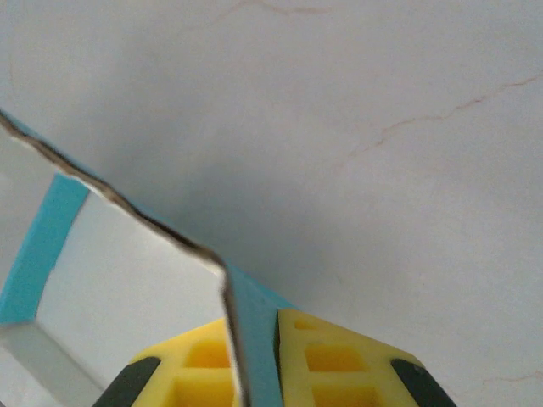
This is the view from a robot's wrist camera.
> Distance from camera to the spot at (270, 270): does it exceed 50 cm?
nope
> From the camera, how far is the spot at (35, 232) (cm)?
26.2 cm
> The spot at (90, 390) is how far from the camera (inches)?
10.5 in
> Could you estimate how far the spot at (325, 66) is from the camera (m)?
0.242 m
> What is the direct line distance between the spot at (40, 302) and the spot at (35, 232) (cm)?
6.9 cm
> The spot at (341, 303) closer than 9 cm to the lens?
nope
